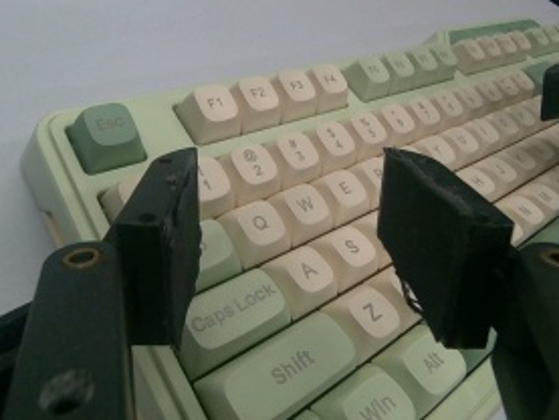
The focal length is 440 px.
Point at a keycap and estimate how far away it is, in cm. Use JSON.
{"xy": [101, 132], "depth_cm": 12.8}
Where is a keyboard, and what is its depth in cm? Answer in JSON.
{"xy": [309, 346], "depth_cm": 11.1}
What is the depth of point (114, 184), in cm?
12.9
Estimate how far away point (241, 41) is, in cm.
25.7
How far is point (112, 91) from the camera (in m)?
0.20
